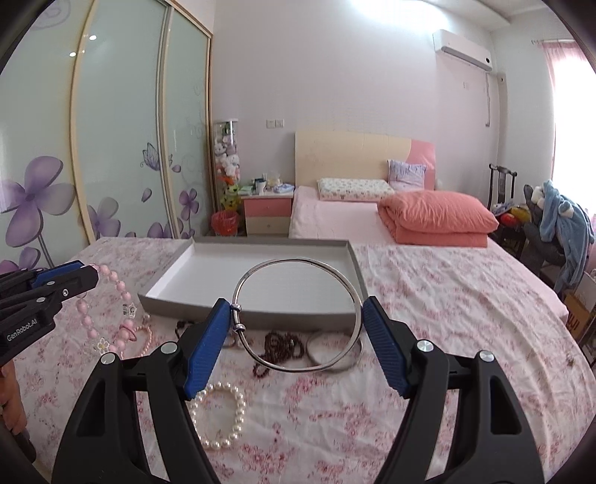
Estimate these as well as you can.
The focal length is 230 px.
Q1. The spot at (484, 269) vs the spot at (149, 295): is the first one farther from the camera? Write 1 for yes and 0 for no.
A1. 1

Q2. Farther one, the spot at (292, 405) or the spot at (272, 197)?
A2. The spot at (272, 197).

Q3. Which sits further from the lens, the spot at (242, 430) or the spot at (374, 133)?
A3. The spot at (374, 133) is farther.

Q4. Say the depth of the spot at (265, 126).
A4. Around 204.0 centimetres.

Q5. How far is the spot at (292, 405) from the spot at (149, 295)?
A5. About 26.4 centimetres, straight-line.

